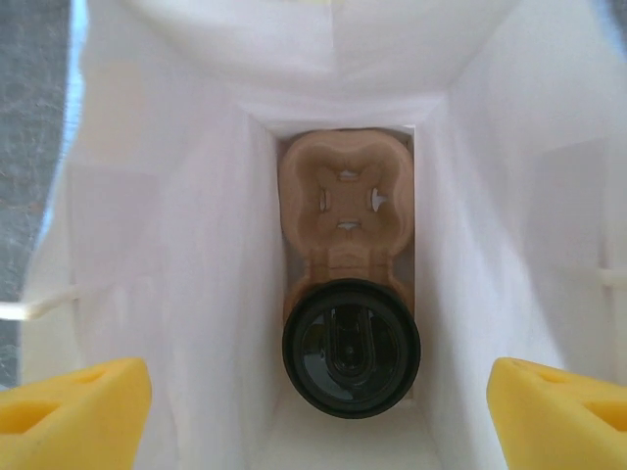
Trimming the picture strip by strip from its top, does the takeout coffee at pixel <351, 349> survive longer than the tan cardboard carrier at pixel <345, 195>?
yes

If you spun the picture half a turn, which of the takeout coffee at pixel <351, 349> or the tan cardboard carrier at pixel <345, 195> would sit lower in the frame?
the tan cardboard carrier

